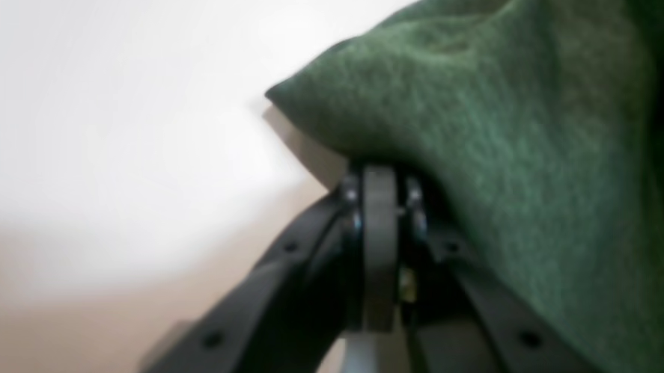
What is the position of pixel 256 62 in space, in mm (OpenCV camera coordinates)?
(-22, -37, 127)

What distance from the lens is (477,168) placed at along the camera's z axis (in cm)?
9.8

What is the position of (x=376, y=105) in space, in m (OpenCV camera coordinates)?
(0.011, -0.020, 0.101)

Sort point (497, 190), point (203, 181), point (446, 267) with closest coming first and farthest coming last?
point (446, 267) → point (497, 190) → point (203, 181)

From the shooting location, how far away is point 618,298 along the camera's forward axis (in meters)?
0.112

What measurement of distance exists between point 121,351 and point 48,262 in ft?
0.104

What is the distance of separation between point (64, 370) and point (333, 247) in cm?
8.6

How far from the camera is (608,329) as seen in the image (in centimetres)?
11.0

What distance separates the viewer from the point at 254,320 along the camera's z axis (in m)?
0.067

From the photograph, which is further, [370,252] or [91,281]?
[91,281]

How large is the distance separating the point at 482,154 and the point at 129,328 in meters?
0.108

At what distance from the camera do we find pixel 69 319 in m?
0.118

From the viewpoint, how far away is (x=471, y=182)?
97 mm

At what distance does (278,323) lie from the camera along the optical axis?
70mm

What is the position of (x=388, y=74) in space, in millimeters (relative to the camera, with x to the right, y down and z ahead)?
(14, -28, 101)

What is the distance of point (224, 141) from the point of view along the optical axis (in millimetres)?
125

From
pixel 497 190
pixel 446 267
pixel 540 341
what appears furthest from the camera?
pixel 497 190

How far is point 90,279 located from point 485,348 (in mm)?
108

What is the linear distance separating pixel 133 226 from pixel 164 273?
1.6cm

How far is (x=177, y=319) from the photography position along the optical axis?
11.9 cm

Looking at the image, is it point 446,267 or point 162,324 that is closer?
point 446,267
